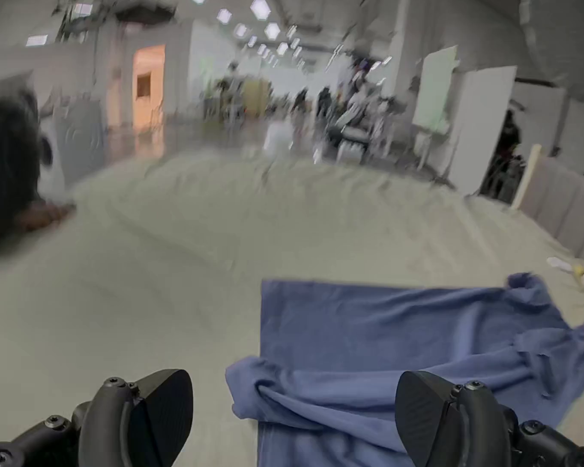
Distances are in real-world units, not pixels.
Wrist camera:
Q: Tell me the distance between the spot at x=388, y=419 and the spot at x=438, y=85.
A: 4447mm.
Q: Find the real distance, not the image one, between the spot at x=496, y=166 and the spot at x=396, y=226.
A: 3805mm.
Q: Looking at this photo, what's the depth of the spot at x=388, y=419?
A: 164mm.
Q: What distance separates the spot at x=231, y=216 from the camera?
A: 464mm.
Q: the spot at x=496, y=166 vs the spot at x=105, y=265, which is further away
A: The spot at x=496, y=166.
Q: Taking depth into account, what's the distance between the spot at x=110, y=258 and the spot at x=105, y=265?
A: 17mm.
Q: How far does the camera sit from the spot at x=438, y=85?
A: 3005mm.
